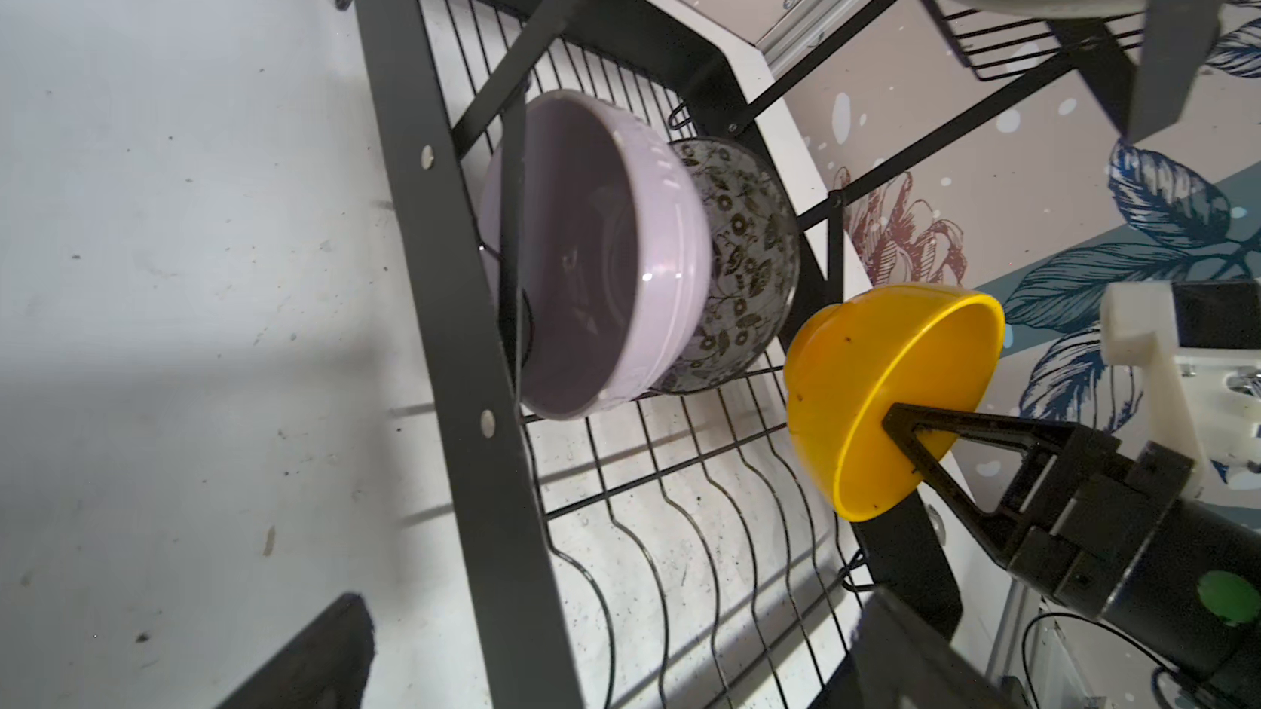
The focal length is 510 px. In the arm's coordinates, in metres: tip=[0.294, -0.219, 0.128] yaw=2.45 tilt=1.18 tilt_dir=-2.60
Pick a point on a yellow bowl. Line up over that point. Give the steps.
Yellow bowl: pixel (887, 366)
Where the gripper would land: (385, 651)
Gap right in the picture ≈ 0.130 m
Gap up in the picture ≈ 0.089 m
Picture right, in the arm's axes = (cos(yaw), sin(yaw)) = (cos(2.45), sin(2.45)) = (-0.770, 0.638)
Picture up, in the arm's axes = (-sin(yaw), cos(yaw)) = (-0.638, -0.770)
Move = gap right × picture right + gap up × picture up = 0.130 × (-0.770, 0.638) + 0.089 × (-0.638, -0.770) = (-0.157, 0.014) m
Target = tip + move = (0.294, -0.219) + (-0.157, 0.014) = (0.137, -0.205) m
Distance to move = √((-0.157)² + 0.014²) = 0.158 m
Lined up before moving (within 0.02 m)? 0.158 ≥ 0.02, so no
